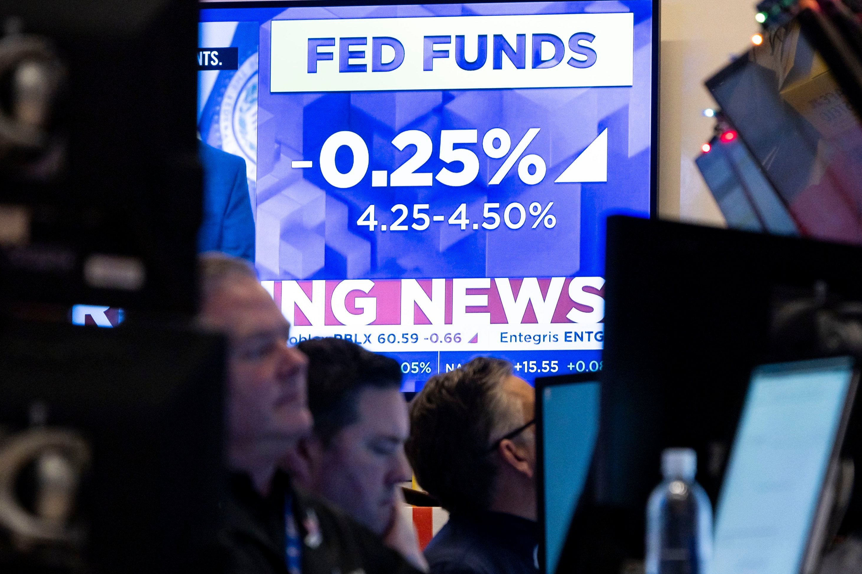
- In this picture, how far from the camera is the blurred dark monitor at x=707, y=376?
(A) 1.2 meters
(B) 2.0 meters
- B
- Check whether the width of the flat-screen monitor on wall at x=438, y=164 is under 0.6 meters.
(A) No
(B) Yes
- A
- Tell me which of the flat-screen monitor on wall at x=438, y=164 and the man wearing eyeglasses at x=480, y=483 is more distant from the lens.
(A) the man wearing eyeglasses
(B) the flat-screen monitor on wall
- B
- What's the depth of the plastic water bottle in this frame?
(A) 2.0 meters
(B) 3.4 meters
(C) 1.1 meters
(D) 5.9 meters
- A
